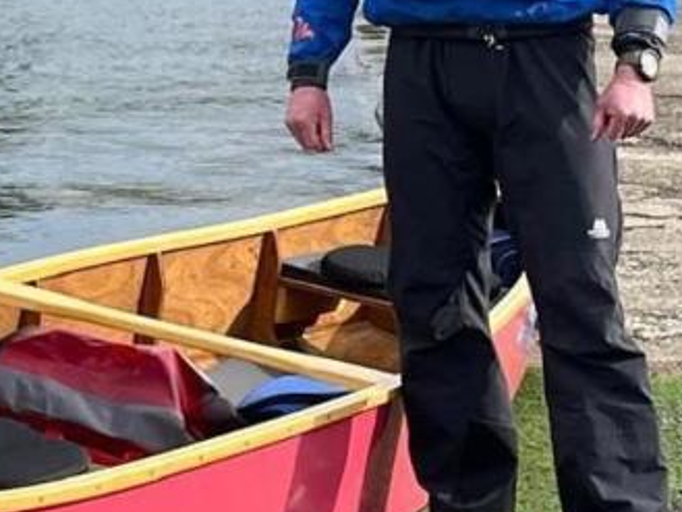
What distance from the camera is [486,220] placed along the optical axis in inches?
202

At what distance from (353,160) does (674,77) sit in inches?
82.1

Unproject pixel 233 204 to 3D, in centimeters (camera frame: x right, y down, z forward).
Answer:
(-46, -22, 1048)

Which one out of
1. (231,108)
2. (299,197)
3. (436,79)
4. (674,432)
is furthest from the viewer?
(231,108)

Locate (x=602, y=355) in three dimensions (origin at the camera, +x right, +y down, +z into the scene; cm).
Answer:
(53, 20, 505)

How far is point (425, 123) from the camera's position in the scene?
4972 mm

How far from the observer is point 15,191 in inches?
421

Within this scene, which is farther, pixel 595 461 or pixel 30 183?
pixel 30 183

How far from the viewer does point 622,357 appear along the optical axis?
5070mm

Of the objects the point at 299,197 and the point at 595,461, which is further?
the point at 299,197

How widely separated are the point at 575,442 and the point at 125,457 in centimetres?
100

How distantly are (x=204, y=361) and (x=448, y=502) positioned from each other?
3.14ft

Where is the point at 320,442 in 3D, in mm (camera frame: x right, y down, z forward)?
(-45, 396, 5242)

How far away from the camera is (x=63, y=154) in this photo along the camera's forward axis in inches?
454

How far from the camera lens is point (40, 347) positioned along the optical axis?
554 centimetres

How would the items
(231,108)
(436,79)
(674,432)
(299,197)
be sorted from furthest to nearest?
(231,108) → (299,197) → (674,432) → (436,79)

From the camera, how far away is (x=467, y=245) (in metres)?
5.10

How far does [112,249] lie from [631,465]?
1.75 meters

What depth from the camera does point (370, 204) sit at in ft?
24.0

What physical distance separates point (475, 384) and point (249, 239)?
1726 mm

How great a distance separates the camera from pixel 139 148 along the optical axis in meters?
11.7

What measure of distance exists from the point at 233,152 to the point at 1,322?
19.1ft

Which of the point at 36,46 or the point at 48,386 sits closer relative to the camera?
the point at 48,386
